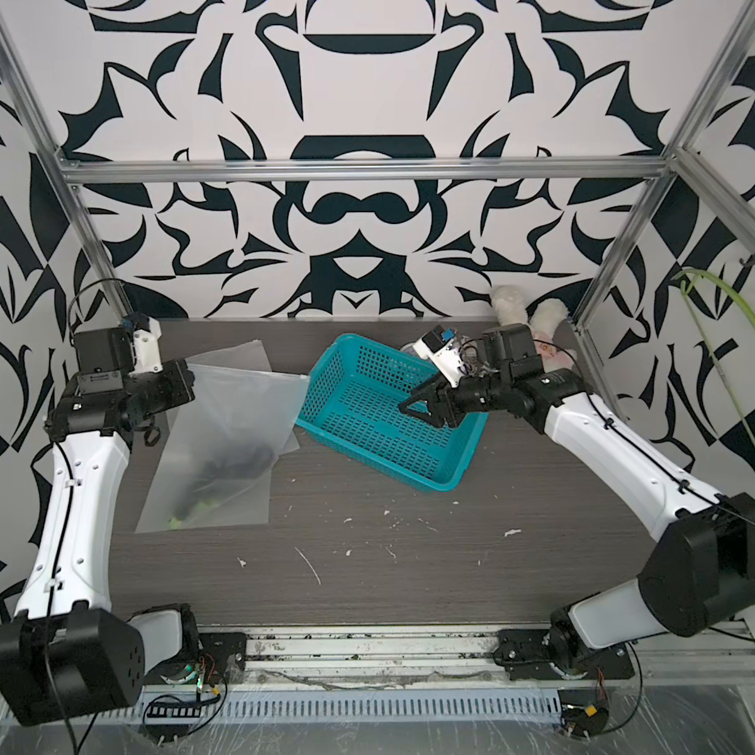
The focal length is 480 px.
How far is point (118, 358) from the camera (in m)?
0.587
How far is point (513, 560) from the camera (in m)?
0.867
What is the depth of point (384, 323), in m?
1.254
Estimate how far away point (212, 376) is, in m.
0.799
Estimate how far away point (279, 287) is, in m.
1.187
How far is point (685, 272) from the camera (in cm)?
91.0
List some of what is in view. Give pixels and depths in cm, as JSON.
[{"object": "green tube hoop", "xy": [696, 273], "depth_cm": 84.7}]
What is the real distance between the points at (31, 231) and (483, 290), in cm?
98.7
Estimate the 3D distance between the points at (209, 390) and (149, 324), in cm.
16.6
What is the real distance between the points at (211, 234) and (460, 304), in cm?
63.6
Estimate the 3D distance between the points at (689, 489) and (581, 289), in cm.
84.3
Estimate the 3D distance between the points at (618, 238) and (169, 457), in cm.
105.5
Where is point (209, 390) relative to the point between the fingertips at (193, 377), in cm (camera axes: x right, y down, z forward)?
1.7, 2.3, 3.8
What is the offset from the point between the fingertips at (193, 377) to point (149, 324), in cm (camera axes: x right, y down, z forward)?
-4.1, -7.8, -7.9
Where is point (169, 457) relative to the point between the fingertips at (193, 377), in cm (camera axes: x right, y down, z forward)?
-4.6, 13.5, 1.9
